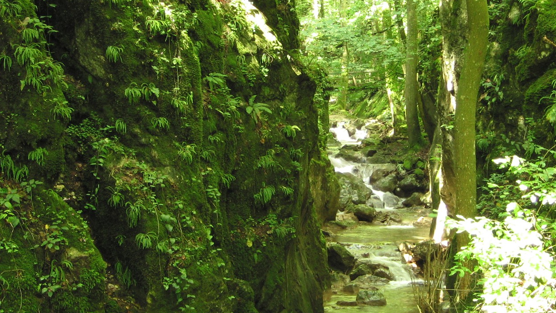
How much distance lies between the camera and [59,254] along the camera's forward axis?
657 centimetres

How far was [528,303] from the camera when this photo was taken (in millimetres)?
4561

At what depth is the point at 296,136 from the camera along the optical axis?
10.5 meters

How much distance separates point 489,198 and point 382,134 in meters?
17.5

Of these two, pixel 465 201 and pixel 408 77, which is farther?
pixel 408 77

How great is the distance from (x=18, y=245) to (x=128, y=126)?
2183 mm

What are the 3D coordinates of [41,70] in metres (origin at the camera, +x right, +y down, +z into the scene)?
(-3.00, -1.10, 7.15)

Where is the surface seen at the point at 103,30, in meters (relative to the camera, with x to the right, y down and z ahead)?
(-2.48, -1.79, 7.92)

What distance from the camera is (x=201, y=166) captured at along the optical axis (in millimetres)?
8385

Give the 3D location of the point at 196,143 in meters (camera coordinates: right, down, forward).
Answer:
(-1.20, -0.19, 8.27)

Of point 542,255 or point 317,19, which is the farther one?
point 317,19

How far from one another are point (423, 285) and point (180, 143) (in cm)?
438

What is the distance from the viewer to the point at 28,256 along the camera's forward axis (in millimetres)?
6318

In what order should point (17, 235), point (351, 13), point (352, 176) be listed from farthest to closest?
point (351, 13) > point (352, 176) > point (17, 235)

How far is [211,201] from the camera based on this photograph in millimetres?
8450

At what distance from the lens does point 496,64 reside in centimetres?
984

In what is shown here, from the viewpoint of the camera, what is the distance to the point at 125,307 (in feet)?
23.4

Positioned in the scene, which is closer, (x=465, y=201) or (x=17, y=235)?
(x=17, y=235)

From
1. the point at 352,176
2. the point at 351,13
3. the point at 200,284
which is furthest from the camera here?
the point at 351,13

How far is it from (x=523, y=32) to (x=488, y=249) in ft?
18.9

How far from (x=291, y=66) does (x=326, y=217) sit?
725 centimetres

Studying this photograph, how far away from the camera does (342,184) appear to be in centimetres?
2015

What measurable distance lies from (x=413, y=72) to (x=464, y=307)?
54.8 ft
